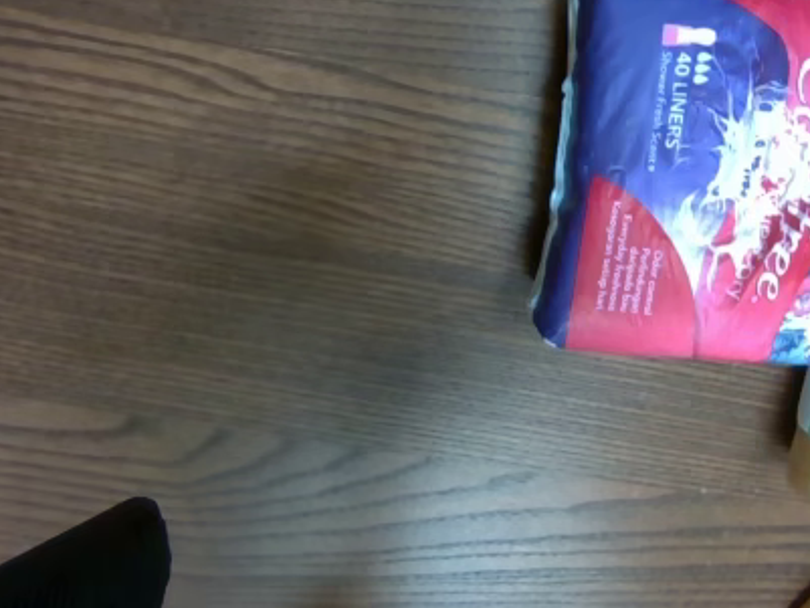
In the picture from the camera on the wrist, what's the up/down difference between the packet at pixel column 754, row 81 and the gripper's direction line? Report lengths in cm. Answer in a sentence. To bring the jaws onto the packet at pixel column 754, row 81 vertically in the wrist view, the gripper should travel 4.4 cm up.
Can you see if the packet at pixel column 754, row 81 is left of the fingertips? No.
The packet at pixel column 754, row 81: still ahead of the fingertips after they advance 6 cm in the direction they face? Yes.
